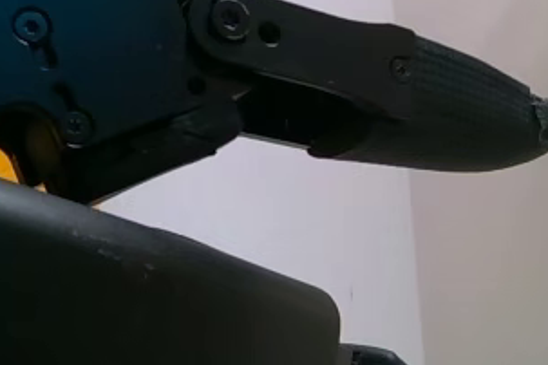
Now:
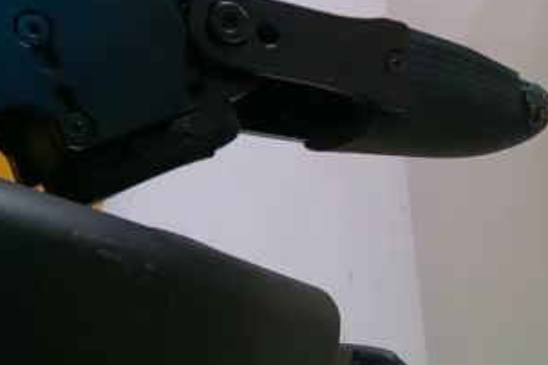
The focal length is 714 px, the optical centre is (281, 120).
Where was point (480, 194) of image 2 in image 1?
[483, 216]
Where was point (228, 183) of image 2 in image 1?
[229, 193]
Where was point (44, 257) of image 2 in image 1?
on the gripper
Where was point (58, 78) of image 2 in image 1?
on the gripper
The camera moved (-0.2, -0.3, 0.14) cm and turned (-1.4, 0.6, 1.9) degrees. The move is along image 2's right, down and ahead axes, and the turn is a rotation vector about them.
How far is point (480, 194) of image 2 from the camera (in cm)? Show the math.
Match in image 1: (483, 216)
Lens distortion: small
Corrected for the turn = (483, 216) rotated by (1.4, -0.6, -1.9) degrees = (477, 191)
Parallax in x = 477 - 480 = -3 px, too small to triangulate
Depth by eye: about 84.2 cm
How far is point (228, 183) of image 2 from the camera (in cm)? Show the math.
Match in image 1: (229, 193)
Lens distortion: small
Corrected for the turn = (229, 193) rotated by (1.4, -0.6, -1.9) degrees = (224, 177)
Parallax in y = 177 - 183 = -6 px, too small to triangulate
Depth by eye: about 35.0 cm
